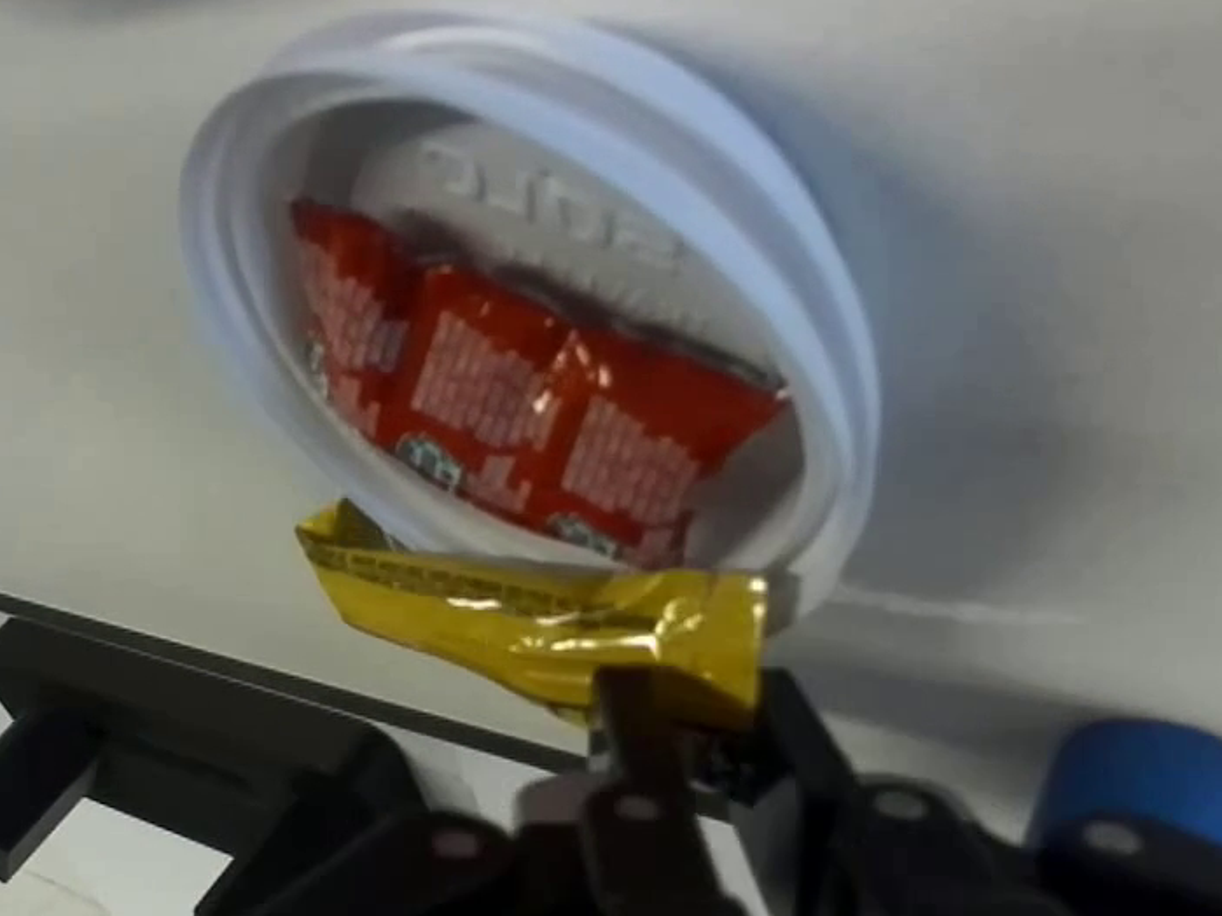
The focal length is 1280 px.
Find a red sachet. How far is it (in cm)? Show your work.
Pixel: (486, 374)
Opposite edges: (397, 365), (560, 416)
Span in the image = sqrt((560 - 397)**2 + (416 - 365)**2) = 171 px
Real span ~ 2.3 cm
Distance from the camera = focal length * real span / span in the image = 1280 * 2.3 / 171 = 17.2 cm
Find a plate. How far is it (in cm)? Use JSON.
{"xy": [843, 392], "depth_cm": 14.2}
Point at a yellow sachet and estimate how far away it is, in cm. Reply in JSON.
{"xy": [521, 621], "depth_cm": 16.8}
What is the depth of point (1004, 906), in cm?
10.3
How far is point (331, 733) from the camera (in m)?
0.278
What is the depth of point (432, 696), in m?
0.267
